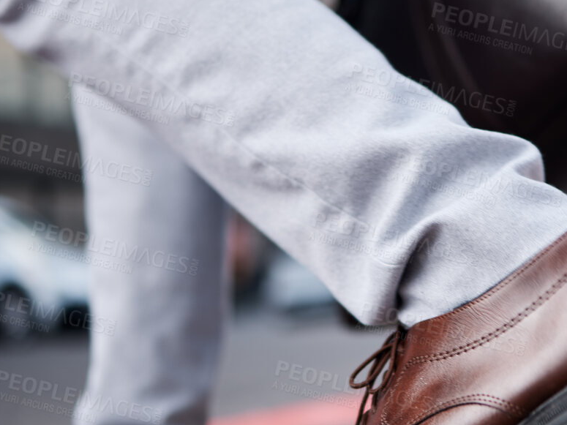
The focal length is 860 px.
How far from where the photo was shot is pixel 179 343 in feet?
4.01

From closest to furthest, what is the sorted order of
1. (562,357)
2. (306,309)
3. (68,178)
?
(562,357)
(306,309)
(68,178)

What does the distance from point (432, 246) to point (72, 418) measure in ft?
8.86

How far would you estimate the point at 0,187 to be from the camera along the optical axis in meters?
16.8

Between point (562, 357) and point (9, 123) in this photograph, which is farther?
point (9, 123)

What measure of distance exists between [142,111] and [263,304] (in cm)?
1734

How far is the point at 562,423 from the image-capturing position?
2.26 ft

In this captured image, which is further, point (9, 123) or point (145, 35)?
point (9, 123)

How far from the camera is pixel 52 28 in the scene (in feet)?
2.94

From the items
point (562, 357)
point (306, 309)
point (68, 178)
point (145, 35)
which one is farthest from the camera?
point (68, 178)

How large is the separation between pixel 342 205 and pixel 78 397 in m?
3.41

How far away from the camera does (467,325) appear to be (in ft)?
2.43

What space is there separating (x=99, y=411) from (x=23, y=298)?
7470 millimetres

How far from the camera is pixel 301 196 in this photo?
796mm

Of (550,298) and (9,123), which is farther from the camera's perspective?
(9,123)

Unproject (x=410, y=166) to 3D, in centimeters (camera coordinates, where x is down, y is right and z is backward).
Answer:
(-4, 11, -75)

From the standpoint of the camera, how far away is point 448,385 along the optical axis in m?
0.74

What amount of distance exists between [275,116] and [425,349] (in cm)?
25

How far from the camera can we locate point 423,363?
0.76 metres

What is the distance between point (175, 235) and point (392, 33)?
16.3 inches

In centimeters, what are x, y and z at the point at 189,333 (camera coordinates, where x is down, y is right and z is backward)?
(17, -13, -123)

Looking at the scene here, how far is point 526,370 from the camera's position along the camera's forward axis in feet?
2.32

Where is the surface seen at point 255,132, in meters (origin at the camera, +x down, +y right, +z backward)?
(-0.07, -0.02, -0.81)
